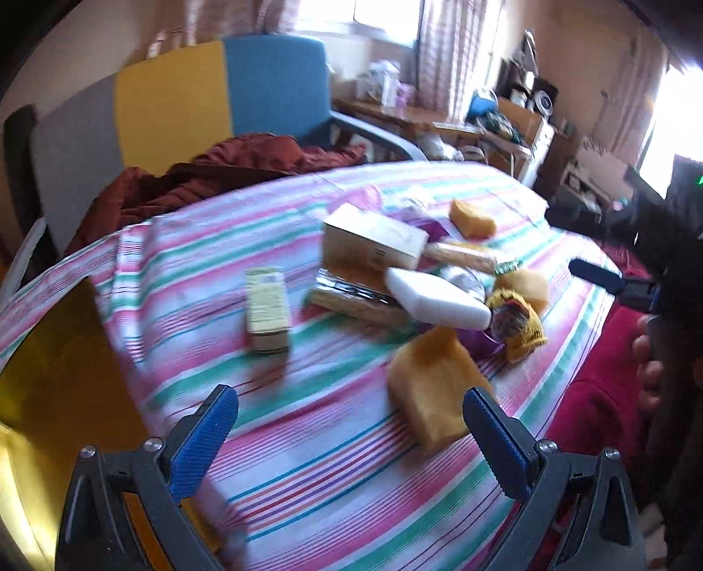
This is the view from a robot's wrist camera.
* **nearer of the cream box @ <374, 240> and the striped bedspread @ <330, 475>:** The striped bedspread
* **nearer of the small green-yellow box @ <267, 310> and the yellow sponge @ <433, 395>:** The yellow sponge
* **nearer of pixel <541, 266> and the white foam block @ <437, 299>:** The white foam block @ <437, 299>
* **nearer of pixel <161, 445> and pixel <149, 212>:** Pixel <161, 445>
